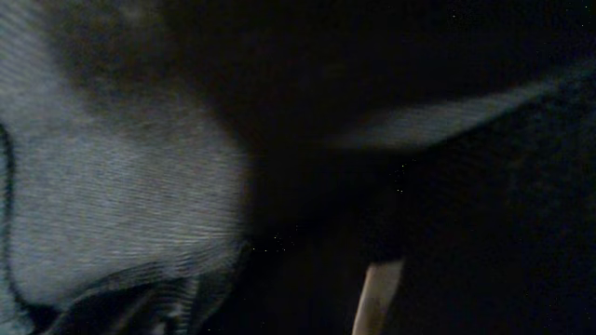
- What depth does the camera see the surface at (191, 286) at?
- 112 millimetres.
